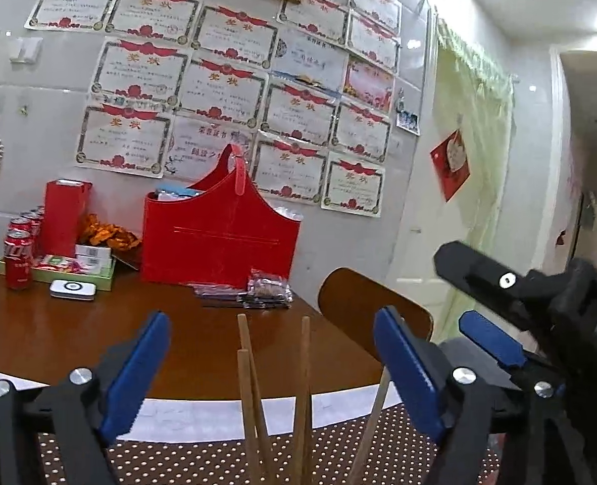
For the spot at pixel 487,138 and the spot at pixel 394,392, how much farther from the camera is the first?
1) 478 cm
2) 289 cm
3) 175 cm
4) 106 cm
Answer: 4
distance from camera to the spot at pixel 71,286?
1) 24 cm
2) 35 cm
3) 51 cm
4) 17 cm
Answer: 3
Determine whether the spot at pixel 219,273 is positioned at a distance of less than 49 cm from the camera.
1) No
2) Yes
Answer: 1
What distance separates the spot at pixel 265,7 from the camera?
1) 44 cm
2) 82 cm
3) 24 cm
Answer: 2
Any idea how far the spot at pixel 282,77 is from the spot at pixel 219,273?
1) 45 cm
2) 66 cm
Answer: 2
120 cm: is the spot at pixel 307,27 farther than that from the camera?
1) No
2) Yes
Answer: 1
